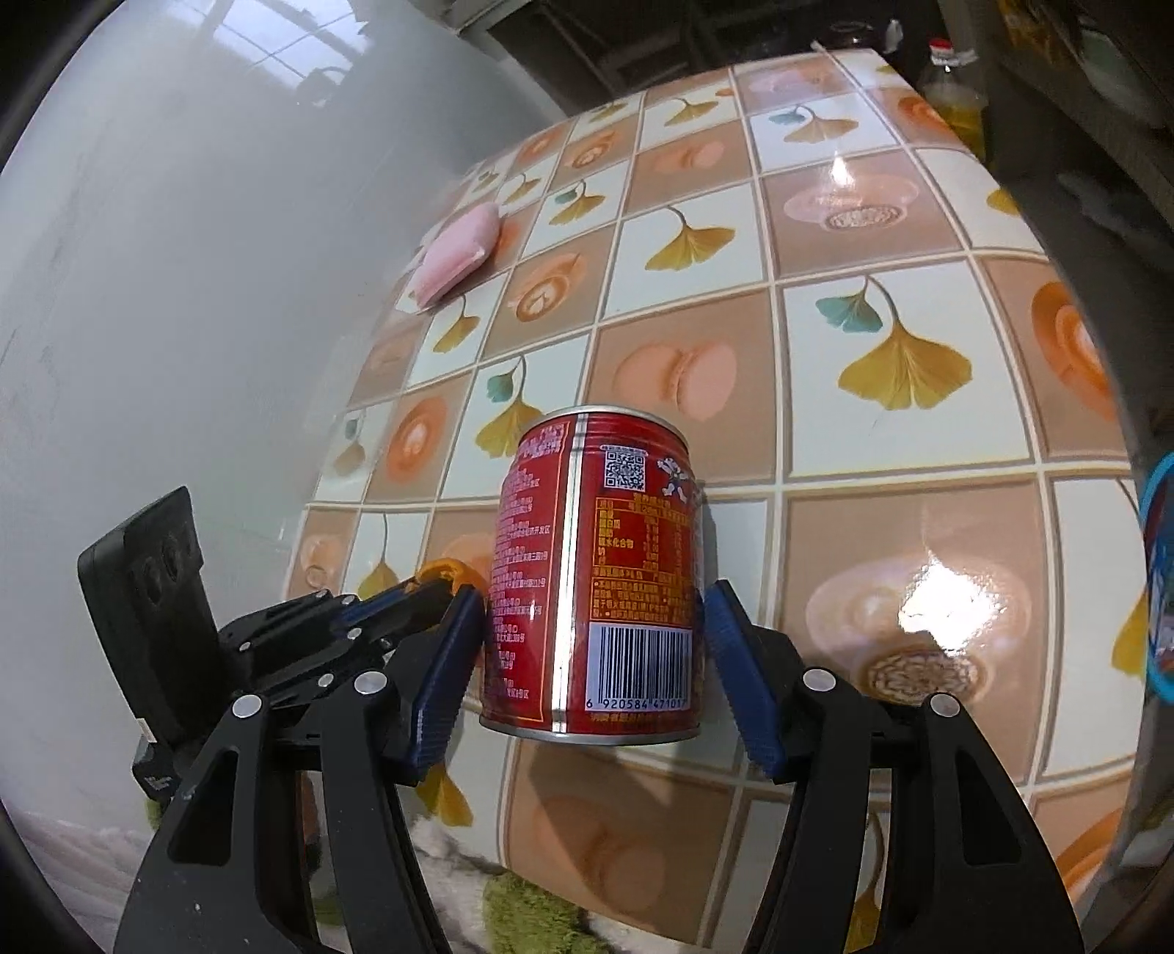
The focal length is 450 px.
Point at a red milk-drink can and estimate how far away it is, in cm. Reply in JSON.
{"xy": [599, 573], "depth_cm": 10.5}
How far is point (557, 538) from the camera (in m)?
0.11
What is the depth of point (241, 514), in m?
0.34
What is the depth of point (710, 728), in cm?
12.8
